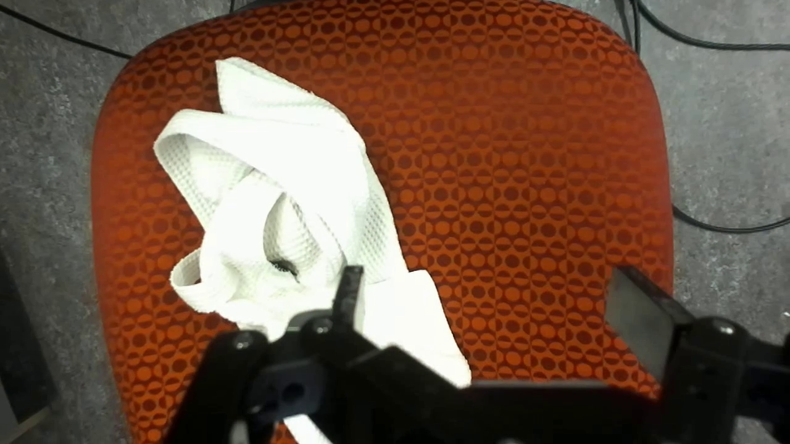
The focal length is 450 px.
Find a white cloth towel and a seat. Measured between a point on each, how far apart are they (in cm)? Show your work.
White cloth towel: at (264, 162), depth ~ 30.1 cm
Seat: at (492, 91), depth ~ 38.0 cm
Difference in the image plane ~ 18.2 cm
Depth difference = 38.0 - 30.1 = 7.9 cm
Total distance = sqrt(difference in the image plane**2 + depth difference**2) = sqrt(18.2**2 + 7.9**2) = 19.8 cm
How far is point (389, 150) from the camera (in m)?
0.39
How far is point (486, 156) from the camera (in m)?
0.39
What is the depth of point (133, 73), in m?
0.38
